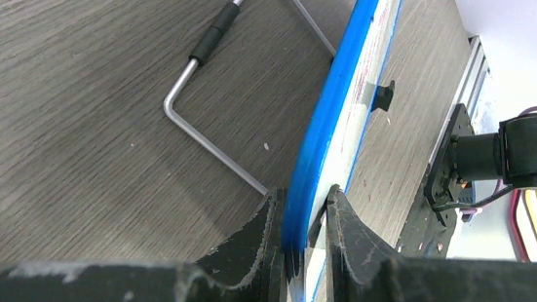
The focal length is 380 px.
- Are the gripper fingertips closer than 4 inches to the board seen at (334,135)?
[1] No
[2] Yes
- 2
